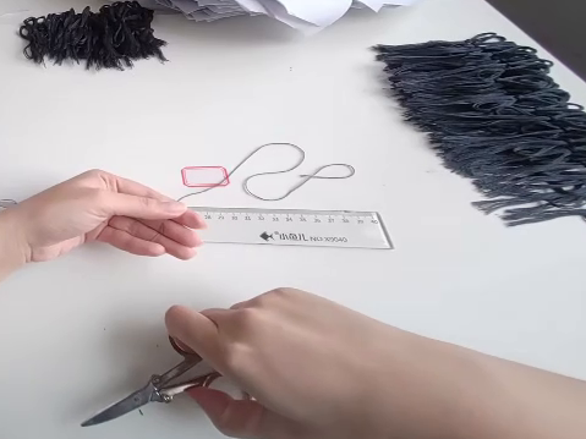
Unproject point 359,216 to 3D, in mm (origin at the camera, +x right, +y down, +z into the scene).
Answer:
(45, -6, 366)

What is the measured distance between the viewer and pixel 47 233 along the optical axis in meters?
0.216

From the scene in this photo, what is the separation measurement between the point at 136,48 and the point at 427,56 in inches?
11.37

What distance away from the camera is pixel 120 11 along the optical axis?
356 millimetres

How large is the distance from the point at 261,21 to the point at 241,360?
0.440 m

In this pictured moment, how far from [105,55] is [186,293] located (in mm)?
318

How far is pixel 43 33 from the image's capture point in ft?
1.123

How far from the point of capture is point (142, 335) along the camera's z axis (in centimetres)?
27.6

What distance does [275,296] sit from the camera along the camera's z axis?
254 mm

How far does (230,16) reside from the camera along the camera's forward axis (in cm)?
42.1

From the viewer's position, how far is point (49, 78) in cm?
33.2

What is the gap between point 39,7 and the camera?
0.389m

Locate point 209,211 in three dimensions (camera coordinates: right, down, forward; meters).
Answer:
(-0.059, -0.005, 0.328)

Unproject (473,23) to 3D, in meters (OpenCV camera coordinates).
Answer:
(0.197, -0.293, 0.520)

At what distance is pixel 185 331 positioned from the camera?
0.237 metres
